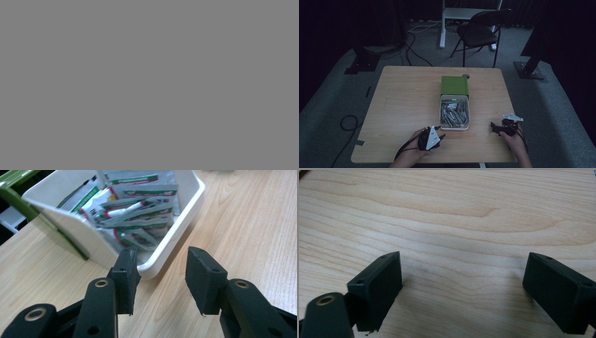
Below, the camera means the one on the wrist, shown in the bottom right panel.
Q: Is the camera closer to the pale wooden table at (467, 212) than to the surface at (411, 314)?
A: No
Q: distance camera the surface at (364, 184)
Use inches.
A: It's about 5.8in away.
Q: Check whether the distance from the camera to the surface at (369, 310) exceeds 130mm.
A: No
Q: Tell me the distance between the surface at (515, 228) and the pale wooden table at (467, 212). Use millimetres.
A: 41mm or so.
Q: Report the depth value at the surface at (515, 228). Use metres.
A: The surface at (515, 228) sits about 0.122m away.
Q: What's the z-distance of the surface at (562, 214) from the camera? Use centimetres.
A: Approximately 12.9cm.
